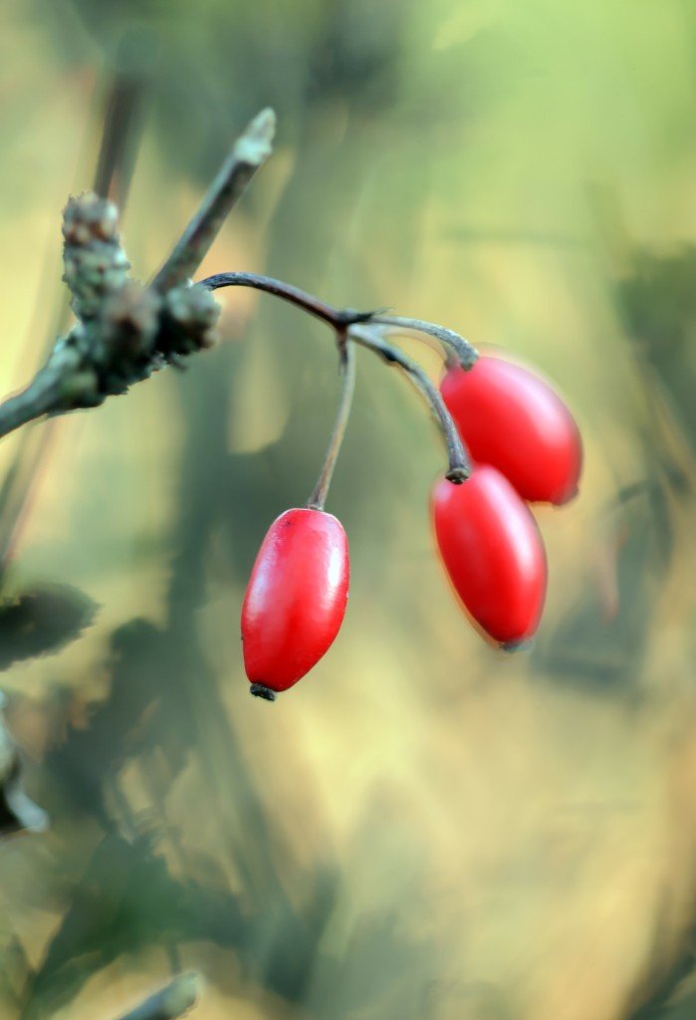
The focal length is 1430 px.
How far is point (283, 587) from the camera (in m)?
0.090
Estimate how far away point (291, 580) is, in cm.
9.0
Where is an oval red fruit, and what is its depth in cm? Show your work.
Pixel: (295, 599)
Endpoints: (266, 696), (319, 511)
Size in the image = sqrt((319 - 266)^2 + (696 - 511)^2) = 192 px
True size ≈ 1.2 cm
Depth = focal length * true size / size in the image = 1430 * 1.2 / 192 = 8.9 cm
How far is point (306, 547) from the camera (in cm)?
9.1
